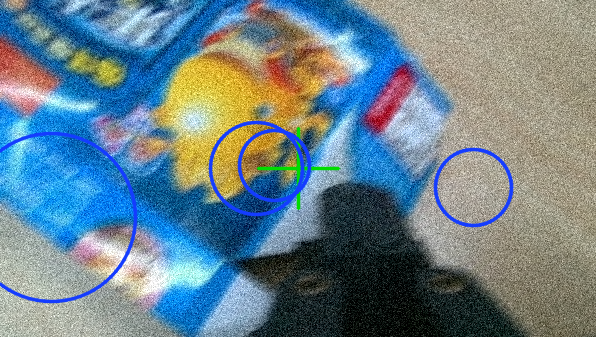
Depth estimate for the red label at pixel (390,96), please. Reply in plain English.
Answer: Maybe 12.7cm.
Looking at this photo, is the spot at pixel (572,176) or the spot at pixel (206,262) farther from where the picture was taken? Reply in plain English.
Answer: That would be the spot at pixel (572,176).
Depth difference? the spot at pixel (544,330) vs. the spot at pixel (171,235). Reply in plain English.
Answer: Around 2.3cm deeper.
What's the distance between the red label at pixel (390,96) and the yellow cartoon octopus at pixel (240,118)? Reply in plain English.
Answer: Straight line: 4.7cm.
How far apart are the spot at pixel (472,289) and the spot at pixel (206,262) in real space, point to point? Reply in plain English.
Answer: That's roughly 6.4cm.
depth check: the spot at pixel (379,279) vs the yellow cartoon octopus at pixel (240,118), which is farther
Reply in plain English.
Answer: The yellow cartoon octopus at pixel (240,118) is more distant.
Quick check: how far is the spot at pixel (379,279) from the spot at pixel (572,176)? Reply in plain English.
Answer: That's roughly 12.3cm.
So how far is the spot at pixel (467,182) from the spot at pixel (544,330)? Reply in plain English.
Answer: Best guess: 5.6cm.
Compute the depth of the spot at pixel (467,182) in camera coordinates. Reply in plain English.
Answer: Maybe 14.8cm.
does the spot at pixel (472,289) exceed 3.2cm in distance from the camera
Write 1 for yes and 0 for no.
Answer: 1
